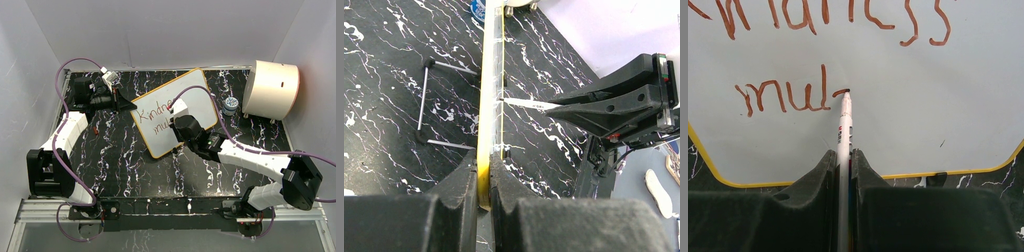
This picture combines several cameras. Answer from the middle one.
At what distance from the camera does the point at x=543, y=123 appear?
~0.540m
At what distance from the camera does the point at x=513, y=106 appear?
~0.495m
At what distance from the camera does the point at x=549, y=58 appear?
~0.659m
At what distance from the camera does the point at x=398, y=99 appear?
~0.337m
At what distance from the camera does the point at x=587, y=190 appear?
~0.551m
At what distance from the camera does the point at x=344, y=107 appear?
~0.284m
